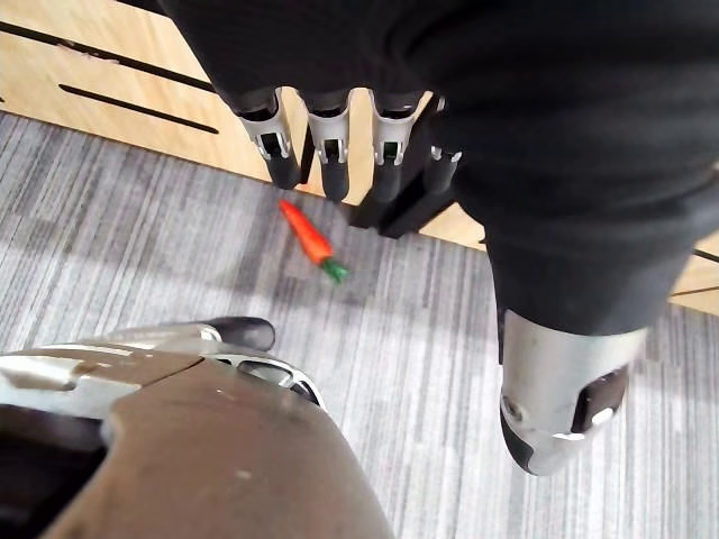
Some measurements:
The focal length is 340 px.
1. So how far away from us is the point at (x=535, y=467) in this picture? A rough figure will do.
around 113 mm
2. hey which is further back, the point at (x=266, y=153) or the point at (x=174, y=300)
the point at (x=174, y=300)
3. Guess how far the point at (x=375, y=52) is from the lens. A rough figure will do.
around 67 mm
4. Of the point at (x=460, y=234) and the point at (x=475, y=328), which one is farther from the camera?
the point at (x=475, y=328)
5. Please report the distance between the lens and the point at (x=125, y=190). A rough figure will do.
around 598 mm
